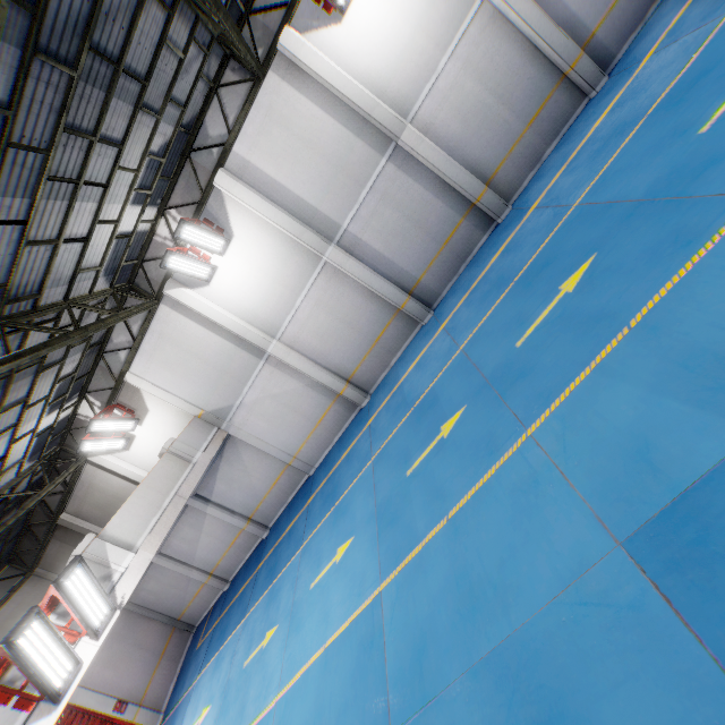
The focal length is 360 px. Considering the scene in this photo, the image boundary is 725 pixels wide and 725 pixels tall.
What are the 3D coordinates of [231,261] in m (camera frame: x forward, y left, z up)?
(11.92, 4.30, 3.33)

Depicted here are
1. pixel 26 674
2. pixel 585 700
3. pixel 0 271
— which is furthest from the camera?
pixel 0 271

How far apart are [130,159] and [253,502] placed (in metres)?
13.1

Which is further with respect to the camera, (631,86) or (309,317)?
(309,317)

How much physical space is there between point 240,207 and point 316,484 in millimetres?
9996

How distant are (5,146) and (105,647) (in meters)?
20.2

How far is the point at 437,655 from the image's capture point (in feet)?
15.9

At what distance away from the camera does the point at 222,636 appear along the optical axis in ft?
45.8

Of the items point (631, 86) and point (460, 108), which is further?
point (460, 108)

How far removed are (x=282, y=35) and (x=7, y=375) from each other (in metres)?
11.2

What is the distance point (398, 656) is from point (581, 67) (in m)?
14.4

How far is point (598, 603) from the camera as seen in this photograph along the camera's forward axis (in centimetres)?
353

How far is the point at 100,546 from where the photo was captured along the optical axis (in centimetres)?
849

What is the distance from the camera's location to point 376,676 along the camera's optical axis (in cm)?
562

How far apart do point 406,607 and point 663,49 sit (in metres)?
12.9

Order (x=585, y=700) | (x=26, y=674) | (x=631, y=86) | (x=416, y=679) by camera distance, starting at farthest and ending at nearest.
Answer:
(x=631, y=86) → (x=26, y=674) → (x=416, y=679) → (x=585, y=700)

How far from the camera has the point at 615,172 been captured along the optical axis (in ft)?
23.9

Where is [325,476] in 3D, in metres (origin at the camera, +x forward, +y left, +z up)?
(13.33, 1.35, -4.19)

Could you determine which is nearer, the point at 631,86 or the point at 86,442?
the point at 631,86

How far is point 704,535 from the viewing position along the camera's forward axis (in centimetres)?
312

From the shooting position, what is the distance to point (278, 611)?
1046cm

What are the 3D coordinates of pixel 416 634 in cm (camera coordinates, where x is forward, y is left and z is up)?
(537, -80, -403)

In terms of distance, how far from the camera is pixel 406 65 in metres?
10.1
